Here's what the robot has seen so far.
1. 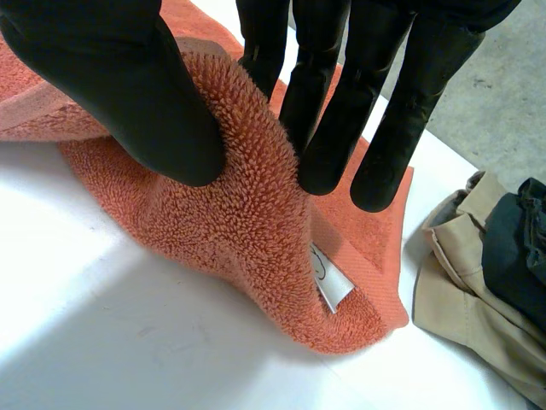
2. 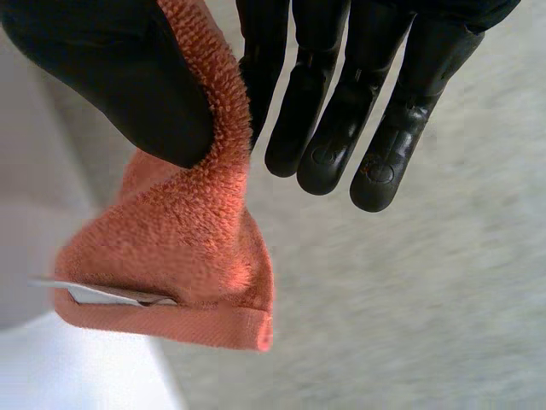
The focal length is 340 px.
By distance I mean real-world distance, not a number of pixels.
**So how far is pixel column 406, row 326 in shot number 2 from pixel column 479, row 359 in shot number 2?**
Somewhere around 14.2cm.

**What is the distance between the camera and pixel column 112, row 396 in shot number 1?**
The camera is 12.6cm from pixel column 112, row 396 in shot number 1.

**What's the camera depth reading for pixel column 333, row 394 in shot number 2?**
57.3cm from the camera.

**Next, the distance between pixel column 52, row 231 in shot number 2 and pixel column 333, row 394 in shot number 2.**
About 51.3cm, straight-line.

